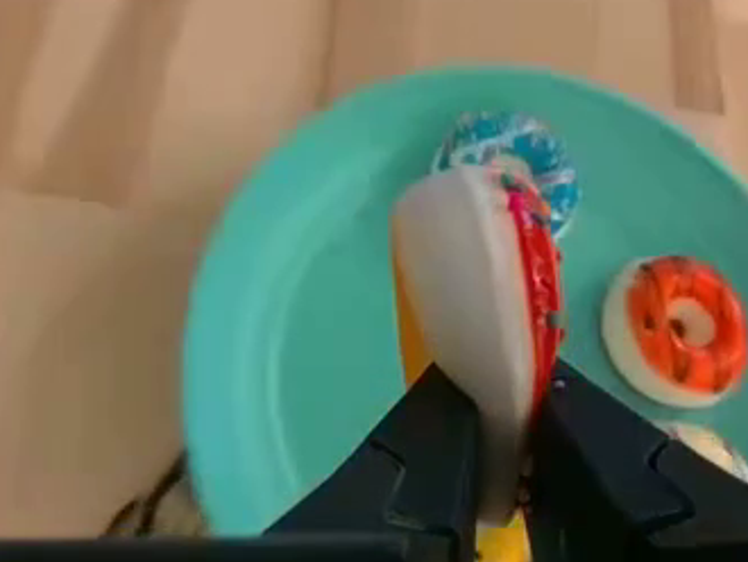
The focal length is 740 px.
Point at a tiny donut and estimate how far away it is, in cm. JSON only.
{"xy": [676, 329], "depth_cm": 23.0}
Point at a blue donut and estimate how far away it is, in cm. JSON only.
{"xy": [504, 139], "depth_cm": 23.9}
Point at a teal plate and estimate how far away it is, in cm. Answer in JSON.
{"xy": [293, 359], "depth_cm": 21.4}
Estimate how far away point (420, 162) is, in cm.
23.9
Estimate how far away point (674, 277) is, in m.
0.235
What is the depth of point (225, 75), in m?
0.262
